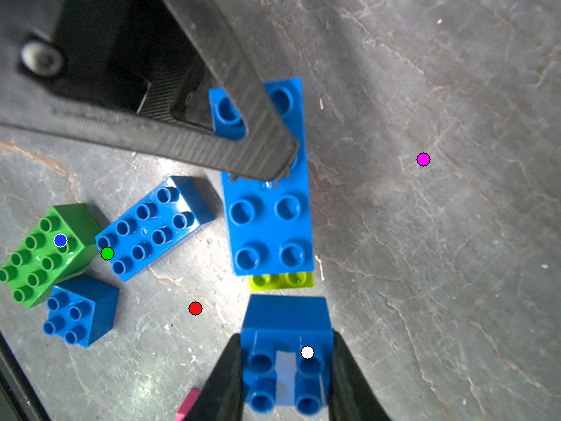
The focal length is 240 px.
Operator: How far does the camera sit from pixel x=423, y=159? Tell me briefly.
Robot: About 131 millimeters from the camera.
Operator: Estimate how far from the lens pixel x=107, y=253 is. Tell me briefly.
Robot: Estimated at 148 millimeters.
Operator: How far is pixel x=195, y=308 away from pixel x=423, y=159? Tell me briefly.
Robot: 168 millimeters or so.
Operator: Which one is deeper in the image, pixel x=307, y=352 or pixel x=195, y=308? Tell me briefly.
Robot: That's pixel x=195, y=308.
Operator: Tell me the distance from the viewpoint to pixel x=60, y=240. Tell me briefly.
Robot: About 147 millimeters.
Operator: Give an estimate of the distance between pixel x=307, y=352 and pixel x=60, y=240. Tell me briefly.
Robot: Estimated: 161 millimeters.
